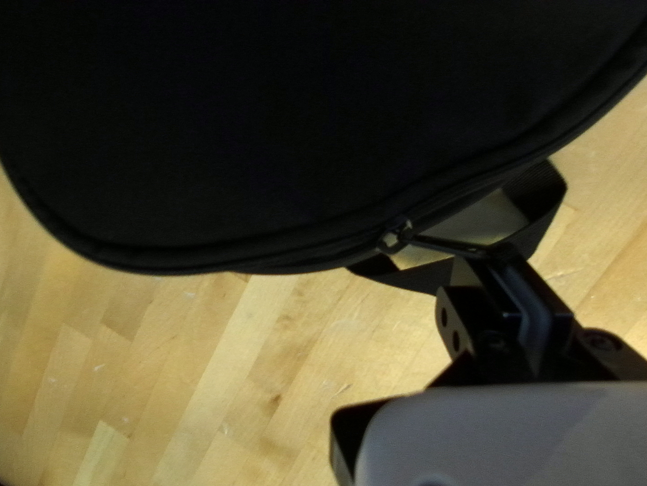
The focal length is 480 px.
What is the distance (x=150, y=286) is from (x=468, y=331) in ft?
0.825

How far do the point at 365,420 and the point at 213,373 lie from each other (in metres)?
0.248

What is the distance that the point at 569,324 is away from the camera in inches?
4.82

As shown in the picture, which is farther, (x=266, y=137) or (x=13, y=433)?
(x=13, y=433)

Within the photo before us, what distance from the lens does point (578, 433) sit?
74mm

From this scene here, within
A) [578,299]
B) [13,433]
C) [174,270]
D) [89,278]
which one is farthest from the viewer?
[13,433]

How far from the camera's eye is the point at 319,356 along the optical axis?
1.000 feet

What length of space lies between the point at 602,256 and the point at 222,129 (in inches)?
8.18

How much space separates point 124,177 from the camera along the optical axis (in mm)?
183

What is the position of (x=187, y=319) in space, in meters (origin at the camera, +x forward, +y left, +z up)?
(0.320, 0.094, -0.053)

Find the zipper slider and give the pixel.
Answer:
(394, 235)

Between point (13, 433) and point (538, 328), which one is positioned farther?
point (13, 433)

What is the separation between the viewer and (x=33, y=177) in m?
0.191

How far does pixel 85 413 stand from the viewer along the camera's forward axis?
1.167ft

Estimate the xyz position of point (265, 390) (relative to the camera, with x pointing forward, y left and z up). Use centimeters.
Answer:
(31.8, 4.0, -10.1)

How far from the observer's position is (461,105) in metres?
0.171

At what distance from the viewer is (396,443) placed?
7.3 cm
